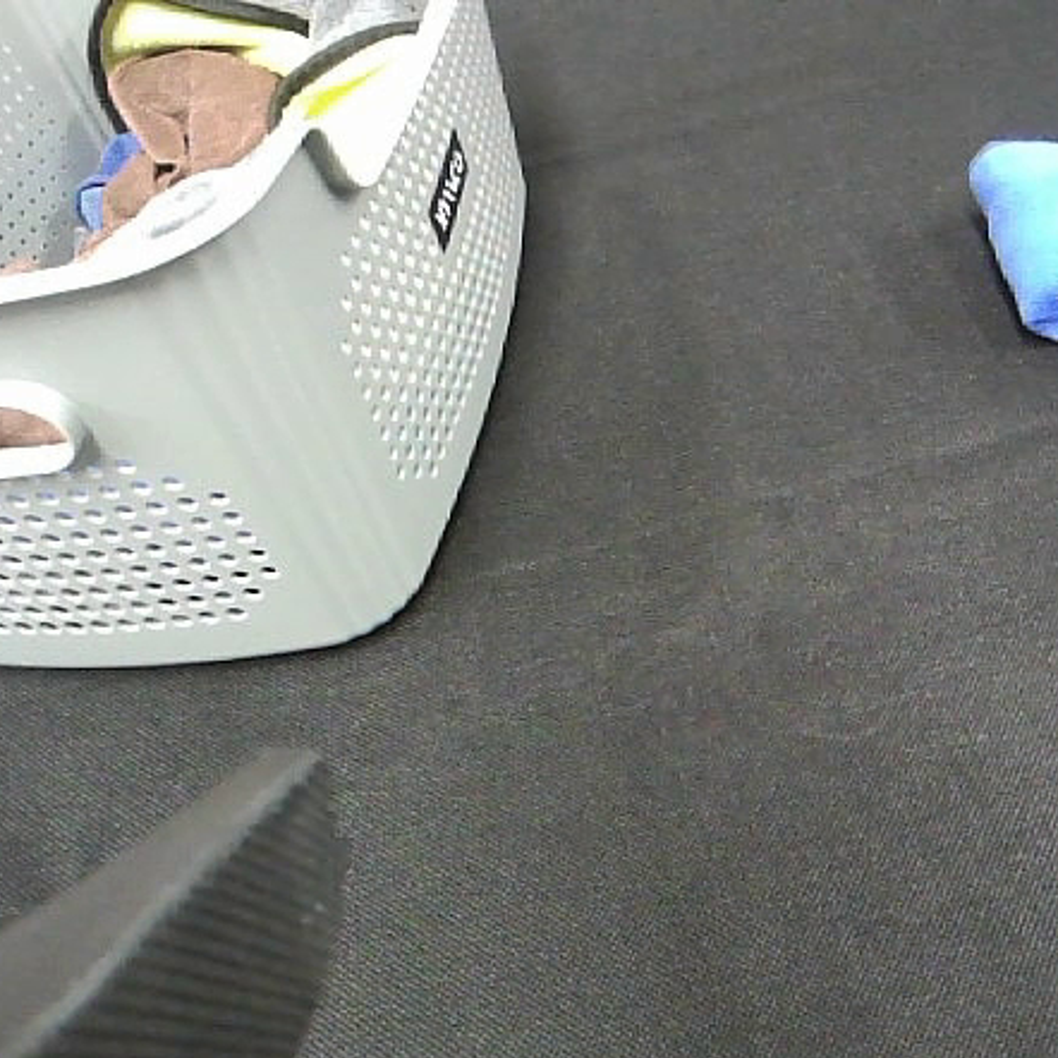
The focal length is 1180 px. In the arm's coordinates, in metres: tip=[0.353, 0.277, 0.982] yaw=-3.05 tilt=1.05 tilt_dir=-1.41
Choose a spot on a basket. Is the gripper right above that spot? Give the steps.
Basket: at (262, 377)
Going straight down, the gripper lands: below the image
Error right in the image ≈ -0.148 m
Error up in the image ≈ 0.208 m
Image right, in the arm's axes = (cos(yaw), sin(yaw)) = (cos(-3.05), sin(-3.05)) = (-0.996, -0.091)
Image up, in the arm's axes = (-sin(yaw), cos(yaw)) = (0.091, -0.996)
Move = error right × image right + error up × image up = -0.148 × (-0.996, -0.091) + 0.208 × (0.091, -0.996) = (0.166, -0.194) m
New position = tip + move = (0.353, 0.277) + (0.166, -0.194) = (0.519, 0.083) m
Length of the move = √(0.166² + (-0.194)²) = 0.255 m
Lined up (within 0.02 m)? 0.255 ≥ 0.02, so no
